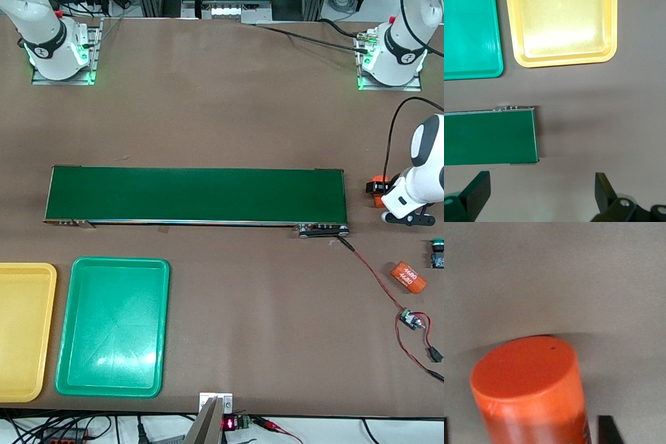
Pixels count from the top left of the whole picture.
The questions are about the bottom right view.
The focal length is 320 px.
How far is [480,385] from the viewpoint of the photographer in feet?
0.42

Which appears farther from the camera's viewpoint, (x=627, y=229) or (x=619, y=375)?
(x=619, y=375)

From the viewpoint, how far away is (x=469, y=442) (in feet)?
0.61

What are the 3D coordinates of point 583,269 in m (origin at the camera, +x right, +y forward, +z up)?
(0.012, 0.139, 0.028)

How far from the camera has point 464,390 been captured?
0.548ft

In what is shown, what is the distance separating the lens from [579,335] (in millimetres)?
155

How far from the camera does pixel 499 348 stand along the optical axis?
0.15 metres

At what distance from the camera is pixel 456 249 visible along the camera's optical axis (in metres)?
0.13

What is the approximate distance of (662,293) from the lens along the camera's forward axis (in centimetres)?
14.7

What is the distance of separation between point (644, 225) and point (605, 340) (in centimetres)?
5.7

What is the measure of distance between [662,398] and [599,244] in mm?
95

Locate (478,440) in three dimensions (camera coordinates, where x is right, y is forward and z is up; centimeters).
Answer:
(-4.4, 18.5, -6.1)

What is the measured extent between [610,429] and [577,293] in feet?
0.20

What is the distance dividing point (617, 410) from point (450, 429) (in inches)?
3.69

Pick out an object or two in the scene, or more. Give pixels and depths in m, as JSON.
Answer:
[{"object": "orange cylinder", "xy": [525, 382], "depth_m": 0.124}]

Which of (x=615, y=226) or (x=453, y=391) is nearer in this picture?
(x=615, y=226)

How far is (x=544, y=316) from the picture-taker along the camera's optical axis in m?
0.15

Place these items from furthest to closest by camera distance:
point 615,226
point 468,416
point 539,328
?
point 468,416
point 539,328
point 615,226
